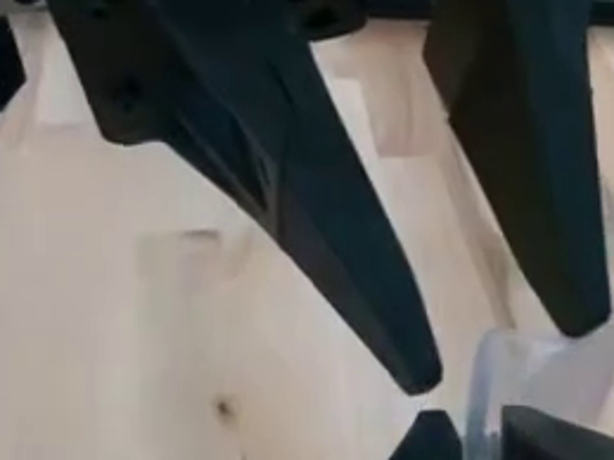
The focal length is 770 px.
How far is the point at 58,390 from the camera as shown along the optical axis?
0.32m

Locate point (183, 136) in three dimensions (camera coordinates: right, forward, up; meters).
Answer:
(-0.023, 0.151, 0.017)

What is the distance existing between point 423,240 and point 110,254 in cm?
15.2

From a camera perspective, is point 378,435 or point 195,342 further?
point 195,342

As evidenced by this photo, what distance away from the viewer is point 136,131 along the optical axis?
0.498 feet

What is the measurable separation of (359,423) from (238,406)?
52mm

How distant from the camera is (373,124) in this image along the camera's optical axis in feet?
1.45

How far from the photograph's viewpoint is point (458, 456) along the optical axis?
85mm

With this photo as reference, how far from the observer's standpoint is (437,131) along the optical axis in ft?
1.46

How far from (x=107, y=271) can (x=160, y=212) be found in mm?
42

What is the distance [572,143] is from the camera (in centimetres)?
11.3

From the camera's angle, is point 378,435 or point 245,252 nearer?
point 378,435

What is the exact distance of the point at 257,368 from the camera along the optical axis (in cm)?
33.5

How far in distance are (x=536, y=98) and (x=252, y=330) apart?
24.9cm

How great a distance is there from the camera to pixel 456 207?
1.335ft

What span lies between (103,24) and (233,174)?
0.03 meters

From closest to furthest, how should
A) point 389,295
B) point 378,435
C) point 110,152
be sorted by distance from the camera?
point 389,295, point 378,435, point 110,152

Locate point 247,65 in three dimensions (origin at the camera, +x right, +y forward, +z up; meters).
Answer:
(-0.008, 0.110, 0.022)

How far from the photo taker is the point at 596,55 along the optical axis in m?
0.51

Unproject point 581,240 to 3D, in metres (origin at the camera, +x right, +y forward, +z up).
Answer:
(0.041, 0.111, -0.002)

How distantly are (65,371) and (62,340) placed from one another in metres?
0.02

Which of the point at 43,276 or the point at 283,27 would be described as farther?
the point at 43,276

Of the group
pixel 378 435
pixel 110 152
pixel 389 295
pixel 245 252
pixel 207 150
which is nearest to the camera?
pixel 389 295
